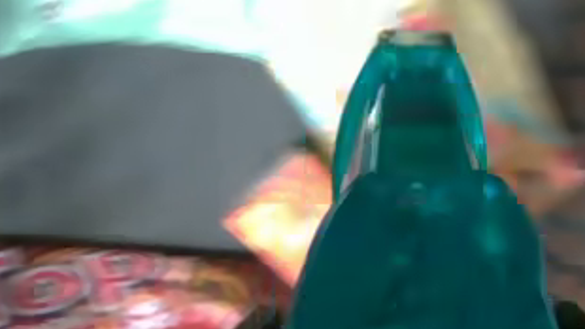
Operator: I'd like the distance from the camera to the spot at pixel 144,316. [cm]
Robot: Roughly 30.3cm.
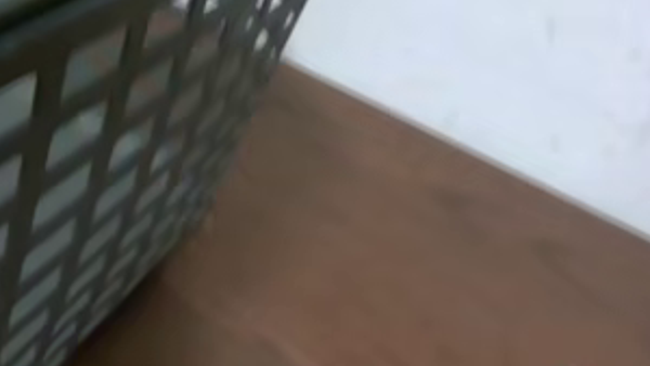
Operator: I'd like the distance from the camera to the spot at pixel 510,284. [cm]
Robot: Roughly 55.6cm.
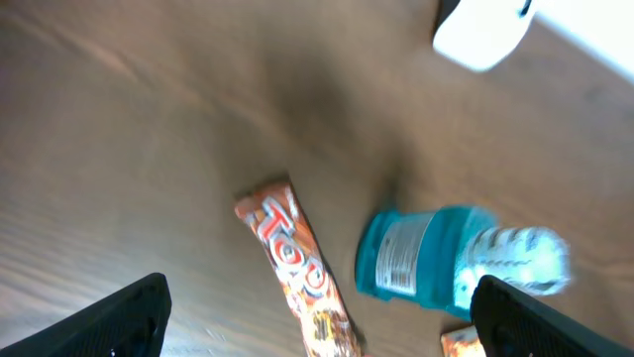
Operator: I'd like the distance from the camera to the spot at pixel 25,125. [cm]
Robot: Roughly 23.9cm.
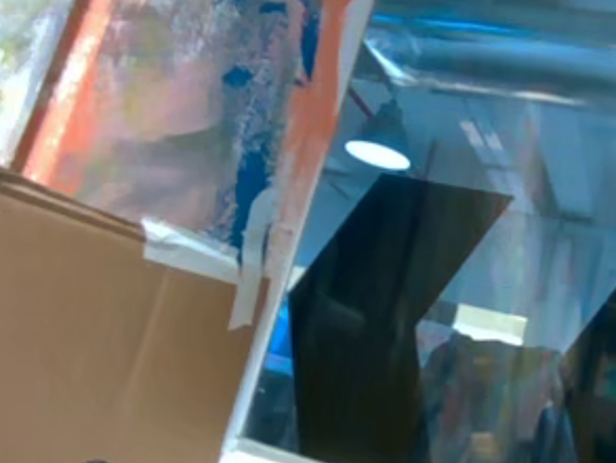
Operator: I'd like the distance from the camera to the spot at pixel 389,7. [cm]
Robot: Roughly 105.7cm.
